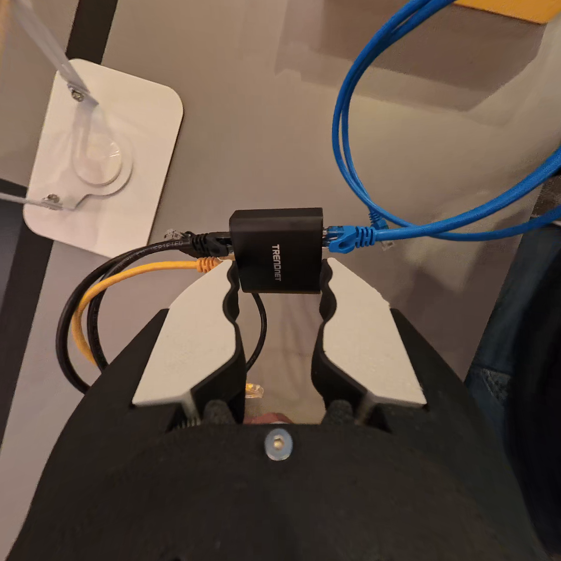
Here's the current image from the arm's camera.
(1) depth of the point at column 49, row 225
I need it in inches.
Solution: 12.2 inches
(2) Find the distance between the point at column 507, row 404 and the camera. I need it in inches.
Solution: 11.6 inches
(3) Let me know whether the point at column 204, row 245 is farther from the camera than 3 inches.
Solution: Yes
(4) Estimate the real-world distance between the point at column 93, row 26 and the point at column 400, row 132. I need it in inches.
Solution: 16.0 inches
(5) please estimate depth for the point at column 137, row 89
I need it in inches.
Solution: 11.6 inches
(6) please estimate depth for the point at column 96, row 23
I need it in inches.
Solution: 11.7 inches
